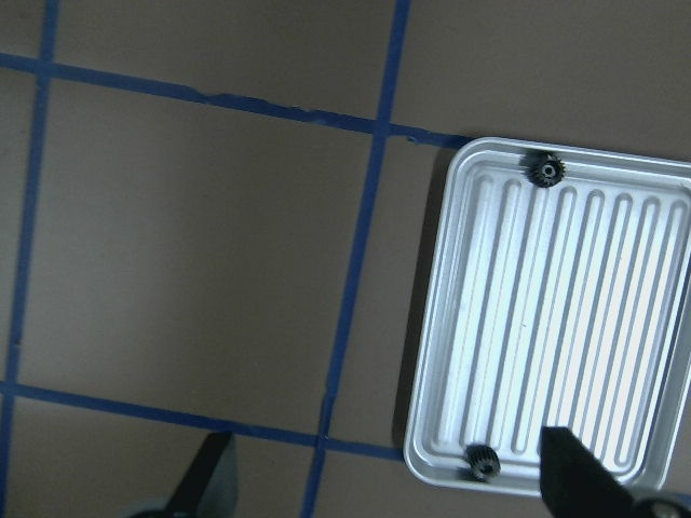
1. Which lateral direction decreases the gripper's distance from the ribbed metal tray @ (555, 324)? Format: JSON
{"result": "right"}
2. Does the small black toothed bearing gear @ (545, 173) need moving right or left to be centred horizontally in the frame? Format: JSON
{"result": "left"}
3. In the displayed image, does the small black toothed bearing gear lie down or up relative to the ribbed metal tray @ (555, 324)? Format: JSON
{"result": "up"}
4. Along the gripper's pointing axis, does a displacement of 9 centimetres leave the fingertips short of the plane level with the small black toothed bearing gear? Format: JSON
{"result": true}
